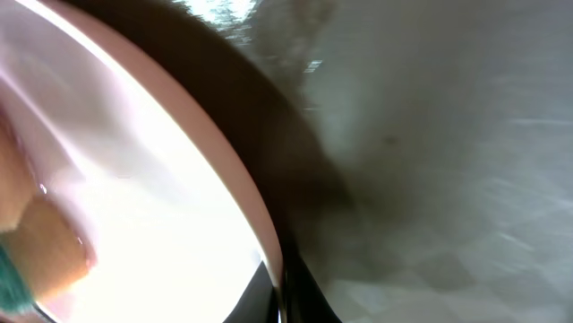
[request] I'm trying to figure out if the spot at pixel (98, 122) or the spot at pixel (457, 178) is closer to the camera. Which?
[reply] spot at pixel (457, 178)
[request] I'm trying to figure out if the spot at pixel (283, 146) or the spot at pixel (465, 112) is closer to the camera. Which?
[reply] spot at pixel (465, 112)
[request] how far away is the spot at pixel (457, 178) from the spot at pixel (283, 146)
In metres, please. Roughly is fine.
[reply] 0.04
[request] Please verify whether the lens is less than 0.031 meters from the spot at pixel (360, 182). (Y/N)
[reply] N
